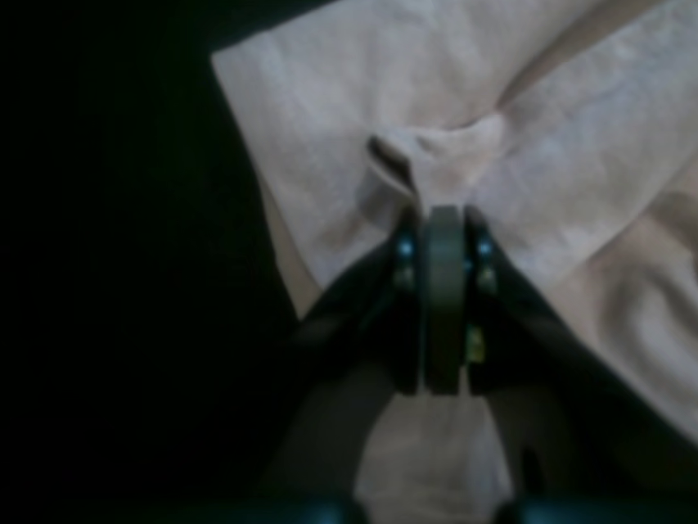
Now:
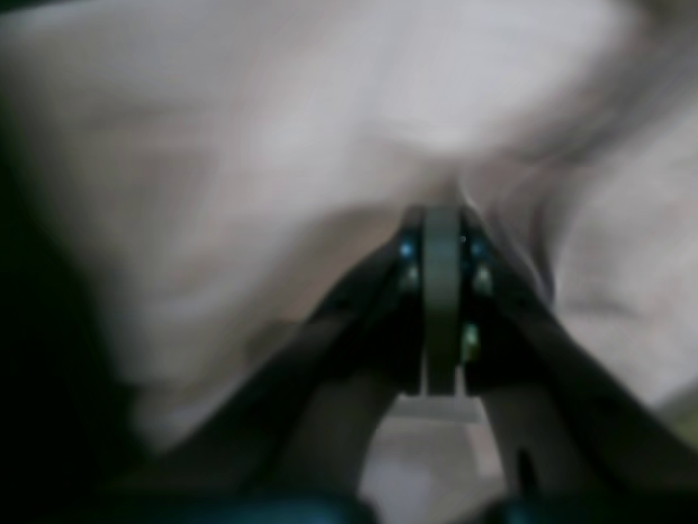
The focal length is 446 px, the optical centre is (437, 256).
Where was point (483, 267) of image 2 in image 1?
on the gripper
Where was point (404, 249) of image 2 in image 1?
on the gripper
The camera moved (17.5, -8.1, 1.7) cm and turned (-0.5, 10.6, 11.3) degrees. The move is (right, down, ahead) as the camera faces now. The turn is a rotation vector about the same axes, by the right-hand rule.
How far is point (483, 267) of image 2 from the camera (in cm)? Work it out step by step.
Match in image 1: it moves with the camera, so can't triangulate
Depth by eye ≈ 9.4 cm
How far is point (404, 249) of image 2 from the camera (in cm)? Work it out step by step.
Match in image 1: it moves with the camera, so can't triangulate
Depth by eye ≈ 9.7 cm
